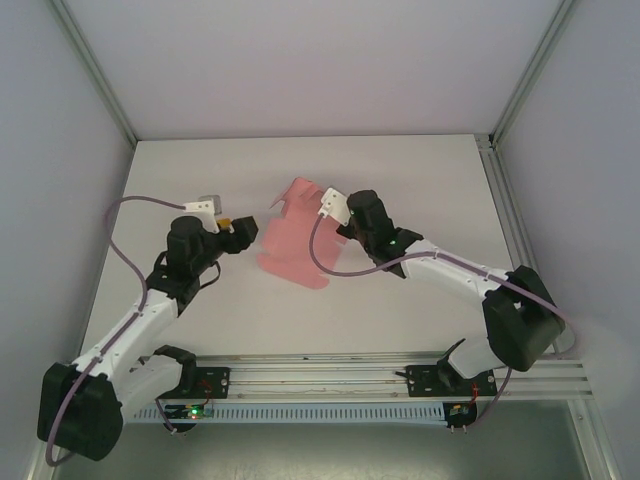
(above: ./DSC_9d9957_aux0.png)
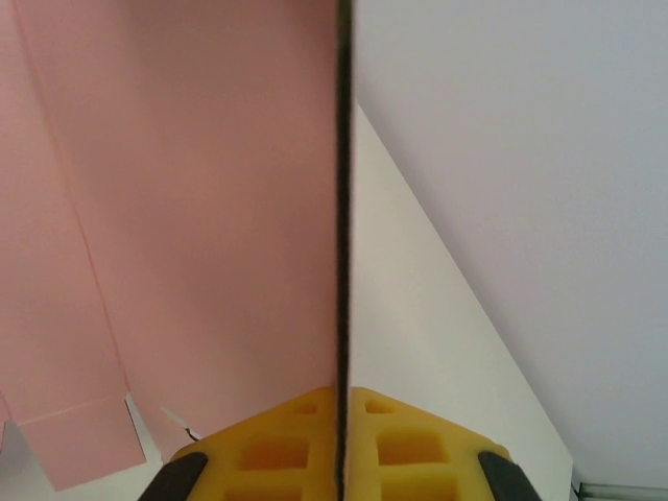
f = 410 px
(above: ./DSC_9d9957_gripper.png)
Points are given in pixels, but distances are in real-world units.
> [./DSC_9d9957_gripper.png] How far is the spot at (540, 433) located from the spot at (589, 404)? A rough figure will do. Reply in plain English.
Approximately 0.09 m.
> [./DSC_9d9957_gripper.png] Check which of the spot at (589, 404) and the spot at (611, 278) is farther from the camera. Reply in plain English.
Farther: the spot at (589, 404)
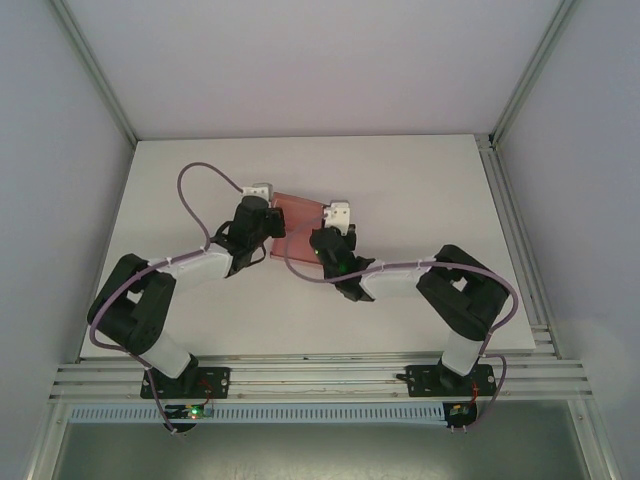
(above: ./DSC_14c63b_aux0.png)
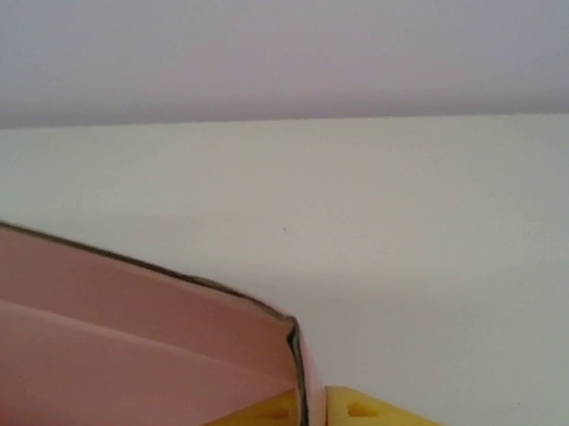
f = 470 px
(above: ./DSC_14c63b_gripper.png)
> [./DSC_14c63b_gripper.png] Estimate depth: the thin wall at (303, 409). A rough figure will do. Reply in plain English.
I'd estimate 0.07 m.
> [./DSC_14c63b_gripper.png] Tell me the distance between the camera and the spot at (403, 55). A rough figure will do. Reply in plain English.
Roughly 0.47 m.
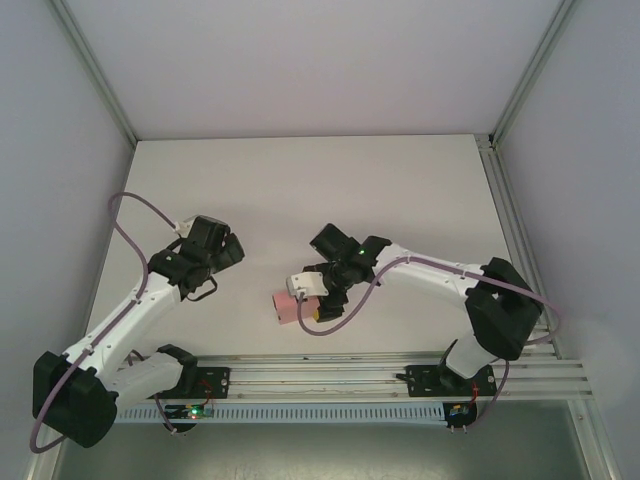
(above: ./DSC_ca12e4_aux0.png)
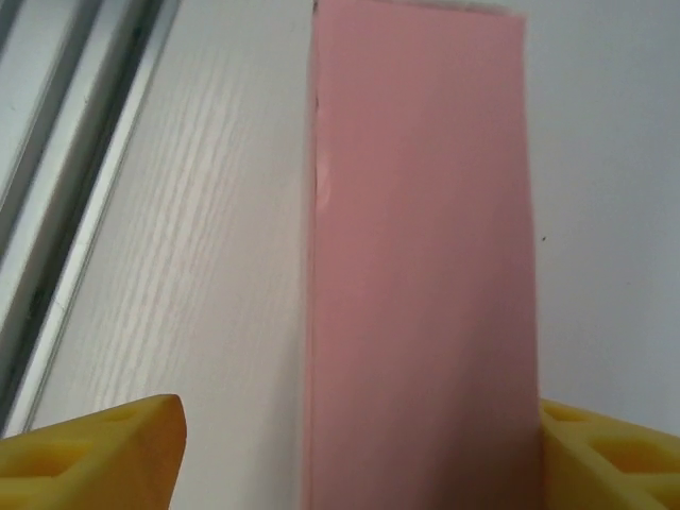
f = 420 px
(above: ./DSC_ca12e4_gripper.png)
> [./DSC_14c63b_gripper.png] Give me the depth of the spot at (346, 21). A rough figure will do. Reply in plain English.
I'd estimate 0.45 m.
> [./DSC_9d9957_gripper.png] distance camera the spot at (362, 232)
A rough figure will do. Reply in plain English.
0.40 m from the camera.
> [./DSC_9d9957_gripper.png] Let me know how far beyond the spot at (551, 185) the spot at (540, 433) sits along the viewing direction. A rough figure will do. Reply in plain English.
The gap is 0.08 m.
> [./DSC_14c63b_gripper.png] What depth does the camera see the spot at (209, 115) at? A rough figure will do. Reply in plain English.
Approximately 0.53 m.
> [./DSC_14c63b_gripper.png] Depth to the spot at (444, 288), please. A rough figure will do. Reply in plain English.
Maybe 0.28 m.
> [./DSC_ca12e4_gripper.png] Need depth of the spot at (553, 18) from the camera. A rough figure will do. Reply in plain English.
Maybe 0.19 m.
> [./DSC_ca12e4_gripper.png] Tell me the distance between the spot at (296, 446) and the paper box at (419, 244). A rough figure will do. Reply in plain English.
About 0.12 m, straight-line.
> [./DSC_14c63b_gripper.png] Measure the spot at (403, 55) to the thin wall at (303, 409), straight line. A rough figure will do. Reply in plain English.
Just about 0.46 m.
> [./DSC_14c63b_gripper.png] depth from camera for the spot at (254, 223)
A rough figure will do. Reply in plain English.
I'd say 0.35 m.
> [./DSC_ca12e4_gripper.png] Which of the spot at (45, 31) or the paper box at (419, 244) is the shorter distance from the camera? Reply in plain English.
The nearer one is the paper box at (419, 244).
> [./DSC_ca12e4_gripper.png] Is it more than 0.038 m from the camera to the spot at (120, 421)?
yes
